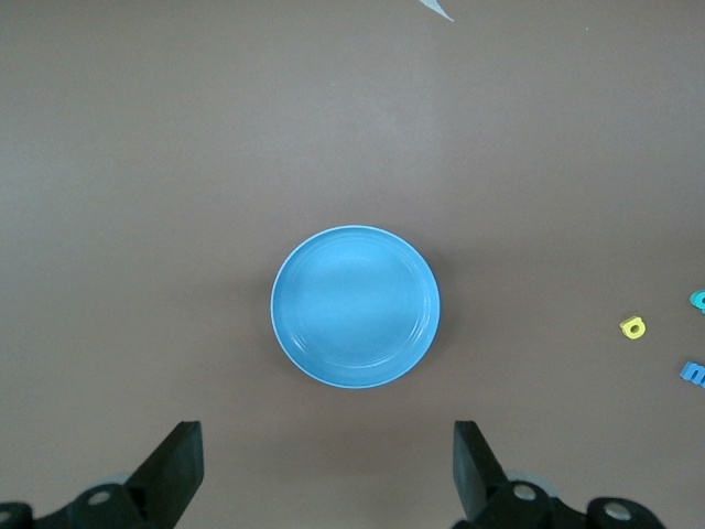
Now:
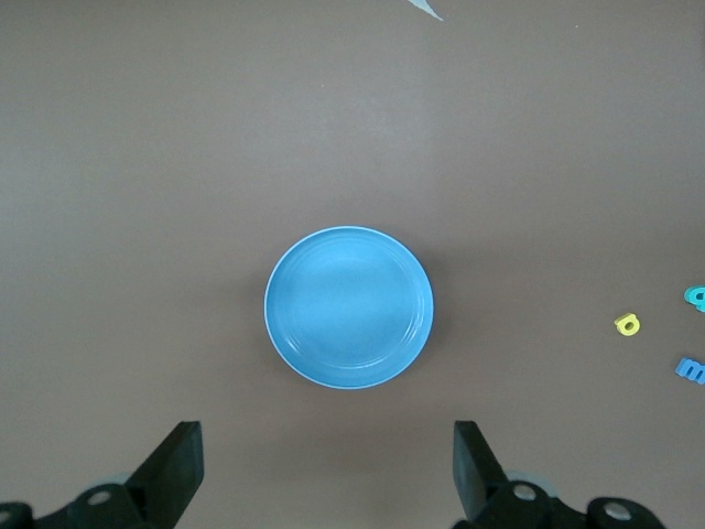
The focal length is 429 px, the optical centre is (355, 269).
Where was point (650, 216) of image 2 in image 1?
[657, 219]
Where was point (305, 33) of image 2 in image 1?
[316, 32]
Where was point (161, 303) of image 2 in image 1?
[167, 300]
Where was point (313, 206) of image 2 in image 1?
[321, 205]
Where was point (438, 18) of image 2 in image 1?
[449, 18]
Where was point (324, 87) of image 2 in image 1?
[334, 86]
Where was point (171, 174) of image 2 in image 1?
[179, 171]
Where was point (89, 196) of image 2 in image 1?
[97, 192]
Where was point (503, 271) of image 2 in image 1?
[510, 272]
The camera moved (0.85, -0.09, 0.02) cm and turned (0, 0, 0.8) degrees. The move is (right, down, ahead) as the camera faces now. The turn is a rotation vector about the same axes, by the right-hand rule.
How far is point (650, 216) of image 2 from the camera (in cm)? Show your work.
Same point in image 1: (657, 219)
Lens distortion: small
With the camera's turn undone = (657, 219) rotated by (0, 0, -0.8) degrees = (656, 215)
Shift in x = 656 - 650 = 6 px, too small to triangulate
Estimated depth ~ 50.0 cm
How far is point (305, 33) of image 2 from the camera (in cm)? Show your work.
Same point in image 1: (316, 32)
Lens distortion: small
With the camera's turn undone = (316, 32) rotated by (0, 0, -0.8) degrees = (313, 33)
Shift in x = 313 - 305 = 8 px, too small to triangulate
Estimated depth ~ 46.6 cm
